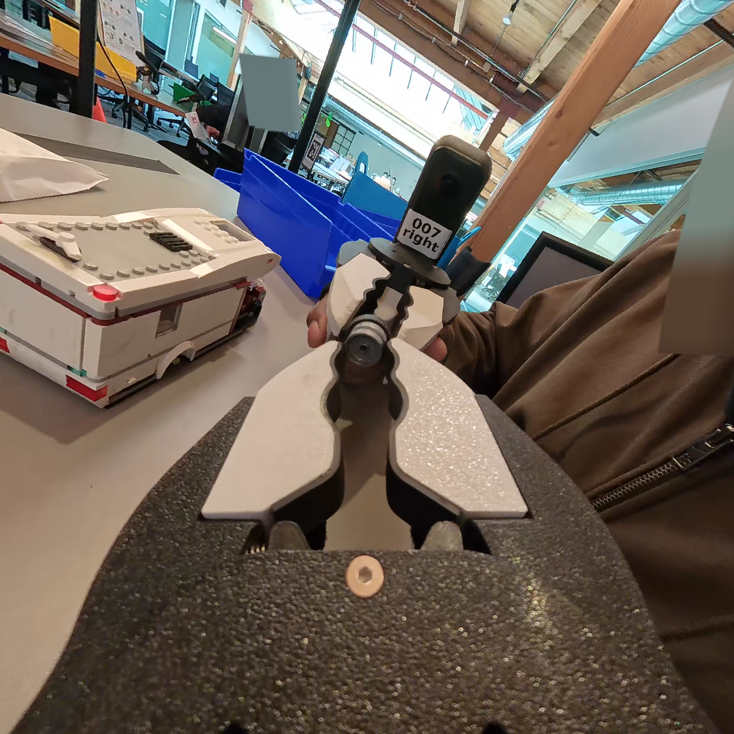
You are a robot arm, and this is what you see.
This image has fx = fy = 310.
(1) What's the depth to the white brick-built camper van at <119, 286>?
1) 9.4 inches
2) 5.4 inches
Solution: 2
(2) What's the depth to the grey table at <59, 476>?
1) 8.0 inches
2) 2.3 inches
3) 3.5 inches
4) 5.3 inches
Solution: 4
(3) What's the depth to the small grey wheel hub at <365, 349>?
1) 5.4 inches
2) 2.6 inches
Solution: 1
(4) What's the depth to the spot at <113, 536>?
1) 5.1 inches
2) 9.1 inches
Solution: 1
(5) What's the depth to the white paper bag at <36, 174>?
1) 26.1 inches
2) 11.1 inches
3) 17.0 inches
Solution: 2
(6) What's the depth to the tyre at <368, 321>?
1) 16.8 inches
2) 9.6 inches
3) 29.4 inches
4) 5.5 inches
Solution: 4
